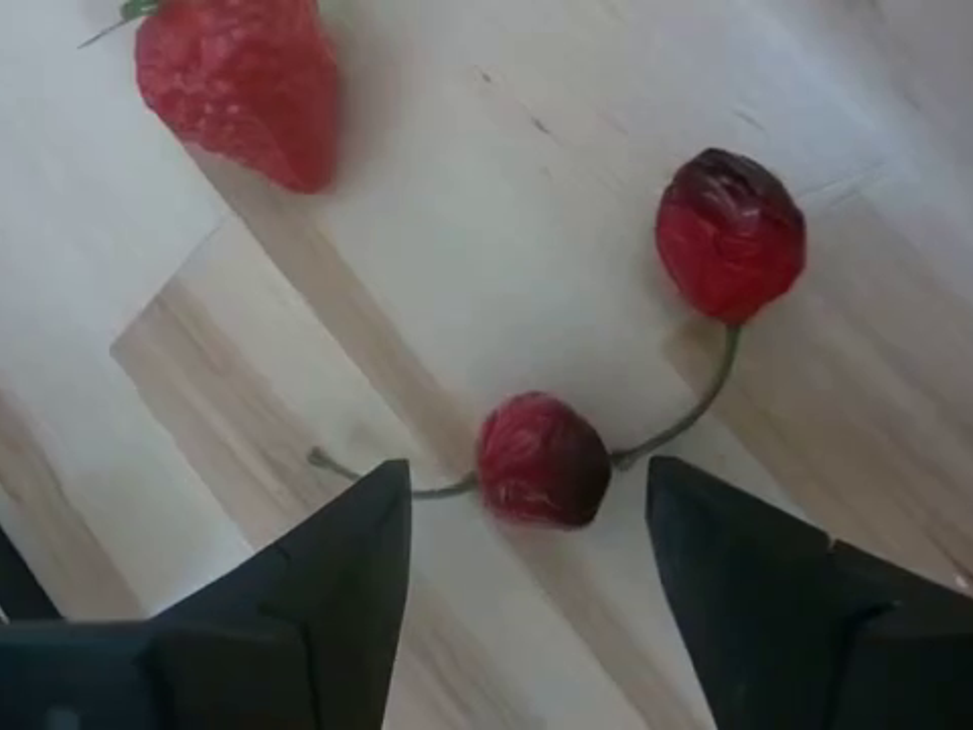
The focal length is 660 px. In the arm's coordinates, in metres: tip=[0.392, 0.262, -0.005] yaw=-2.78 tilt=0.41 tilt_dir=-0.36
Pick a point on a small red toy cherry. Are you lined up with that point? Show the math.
Small red toy cherry: at (540, 449)
Spot straight below the gripper: (531, 481)
Error right in the image ≈ 0.002 m
Error up in the image ≈ 0.007 m
Image right, in the arm's axes = (cos(yaw), sin(yaw)) = (cos(-2.78), sin(-2.78)) = (-0.935, -0.354)
Image up, in the arm's axes = (-sin(yaw), cos(yaw)) = (0.354, -0.935)
Move = error right × image right + error up × image up = 0.002 × (-0.935, -0.354) + 0.007 × (0.354, -0.935) = (0.001, -0.007) m
Goal = tip + move = (0.392, 0.262) + (0.001, -0.007) = (0.393, 0.255) m
Length of the move = √(0.001² + (-0.007)²) = 0.007 m
Lined up (within 0.02 m)? 0.007 < 0.02, so yes
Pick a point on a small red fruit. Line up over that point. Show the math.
Small red fruit: at (238, 74)
Spot straight below the gripper: (531, 481)
Error right in the image ≈ -0.042 m
Error up in the image ≈ 0.064 m
Image right, in the arm's axes = (cos(yaw), sin(yaw)) = (cos(-2.78), sin(-2.78)) = (-0.935, -0.354)
Image up, in the arm's axes = (-sin(yaw), cos(yaw)) = (0.354, -0.935)
Move = error right × image right + error up × image up = -0.042 × (-0.935, -0.354) + 0.064 × (0.354, -0.935) = (0.062, -0.045) m
Goal = tip + move = (0.392, 0.262) + (0.062, -0.045) = (0.454, 0.217) m
Length of the move = √(0.062² + (-0.045)²) = 0.077 m
Lined up before the move (within 0.02 m)? 0.077 ≥ 0.02, so no
